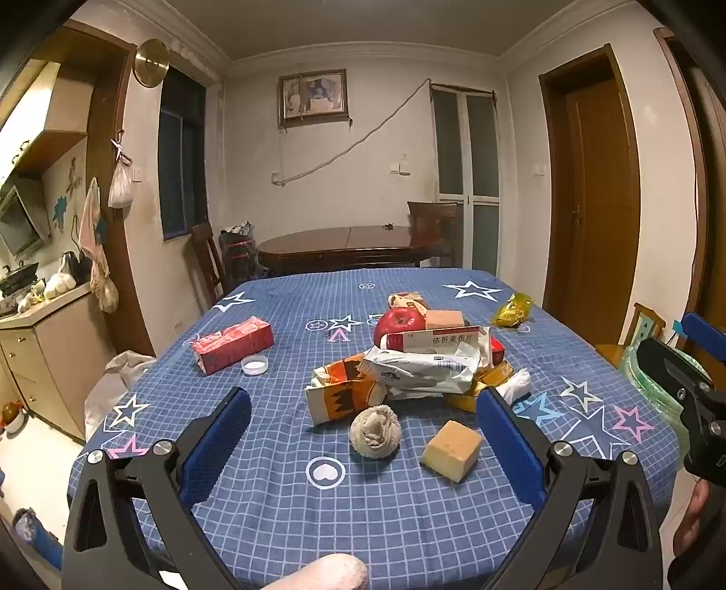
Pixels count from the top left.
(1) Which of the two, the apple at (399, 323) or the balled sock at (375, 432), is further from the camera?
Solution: the apple
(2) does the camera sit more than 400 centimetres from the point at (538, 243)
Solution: nope
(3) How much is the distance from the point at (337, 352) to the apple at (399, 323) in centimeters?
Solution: 11 centimetres
